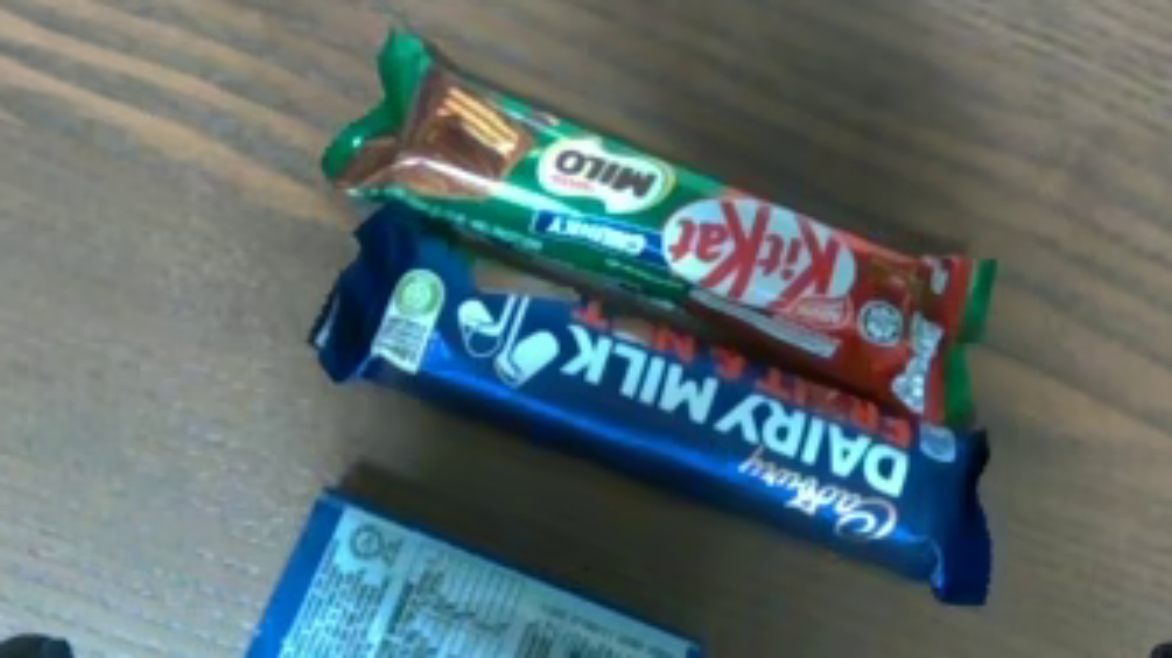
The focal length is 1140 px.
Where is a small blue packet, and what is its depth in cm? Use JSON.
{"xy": [428, 652], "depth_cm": 19.9}
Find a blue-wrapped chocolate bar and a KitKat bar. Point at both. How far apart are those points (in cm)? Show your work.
Blue-wrapped chocolate bar: pixel (613, 386), depth ≈ 22.2 cm
KitKat bar: pixel (862, 313), depth ≈ 23.2 cm
Difference in the image plane ≈ 5.3 cm
Depth difference = 23.2 − 22.2 = 1.0 cm
Distance = √(difference in the image plane² + depth difference²) = √(5.3² + 1.0²) = 5.4 cm
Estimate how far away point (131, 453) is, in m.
0.220
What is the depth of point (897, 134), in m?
0.267
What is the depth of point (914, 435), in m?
0.232
